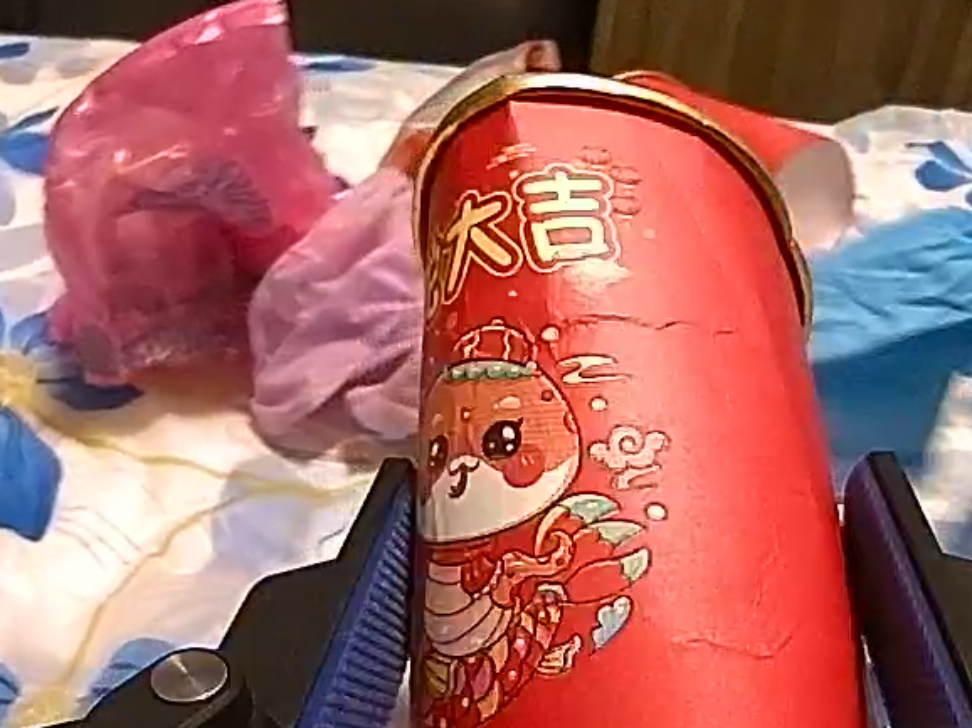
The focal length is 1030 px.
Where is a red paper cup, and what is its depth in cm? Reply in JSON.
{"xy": [638, 698], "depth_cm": 8.4}
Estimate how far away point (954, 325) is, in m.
0.185
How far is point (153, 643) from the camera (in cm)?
18.4
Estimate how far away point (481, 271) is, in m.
0.115
